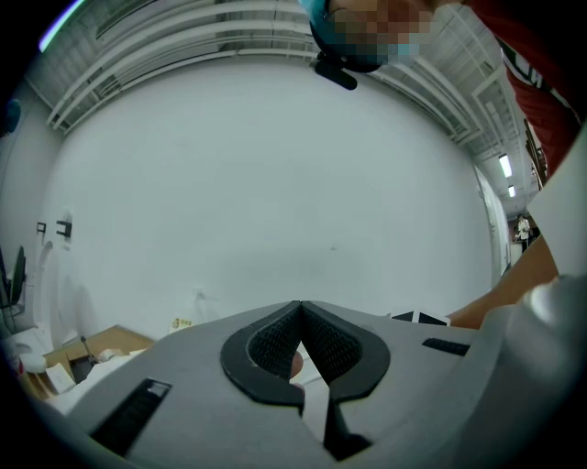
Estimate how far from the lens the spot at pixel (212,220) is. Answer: roughly 44.3 centimeters
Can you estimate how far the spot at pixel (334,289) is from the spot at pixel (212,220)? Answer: roughly 49.7 centimeters
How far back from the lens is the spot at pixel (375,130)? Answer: roughly 68.2 centimeters
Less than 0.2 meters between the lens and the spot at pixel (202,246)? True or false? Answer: false
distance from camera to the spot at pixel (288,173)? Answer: roughly 52.1 centimeters
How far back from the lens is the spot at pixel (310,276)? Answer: roughly 46.4 centimeters
